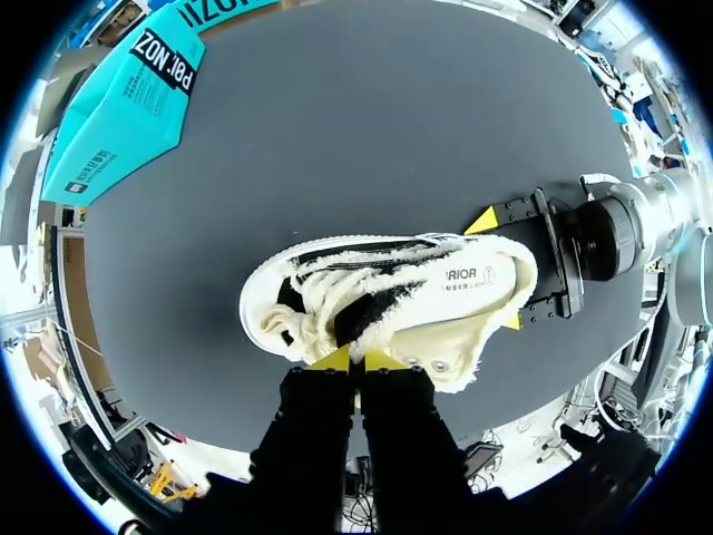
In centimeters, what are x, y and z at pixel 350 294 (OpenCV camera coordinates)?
(-0.5, 1.8, 12.8)

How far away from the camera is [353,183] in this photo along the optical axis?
214mm

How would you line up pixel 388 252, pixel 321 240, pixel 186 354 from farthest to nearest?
pixel 186 354 > pixel 321 240 > pixel 388 252

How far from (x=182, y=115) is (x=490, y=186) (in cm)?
39.9

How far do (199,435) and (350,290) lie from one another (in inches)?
14.54

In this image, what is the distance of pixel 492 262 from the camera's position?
184 millimetres

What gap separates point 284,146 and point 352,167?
76 mm

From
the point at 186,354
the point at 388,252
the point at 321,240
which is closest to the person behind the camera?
the point at 388,252

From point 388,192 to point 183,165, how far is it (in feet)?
0.836

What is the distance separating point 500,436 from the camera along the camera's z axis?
1.021 metres

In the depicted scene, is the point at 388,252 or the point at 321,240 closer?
the point at 388,252

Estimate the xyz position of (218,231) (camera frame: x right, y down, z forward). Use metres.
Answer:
(-0.149, -0.033, 0.218)

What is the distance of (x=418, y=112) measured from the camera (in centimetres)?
21.0

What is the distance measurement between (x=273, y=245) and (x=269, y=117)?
147 mm

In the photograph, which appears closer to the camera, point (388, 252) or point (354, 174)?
point (388, 252)

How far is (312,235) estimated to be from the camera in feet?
0.710

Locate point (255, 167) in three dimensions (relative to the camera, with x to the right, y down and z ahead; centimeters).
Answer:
(-10.8, -9.9, 21.5)

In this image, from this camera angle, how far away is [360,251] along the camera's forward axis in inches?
6.68

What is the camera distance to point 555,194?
0.208m

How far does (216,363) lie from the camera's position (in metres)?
0.223

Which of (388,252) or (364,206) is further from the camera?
(364,206)

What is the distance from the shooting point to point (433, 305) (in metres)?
0.182

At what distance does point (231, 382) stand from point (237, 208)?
0.200m
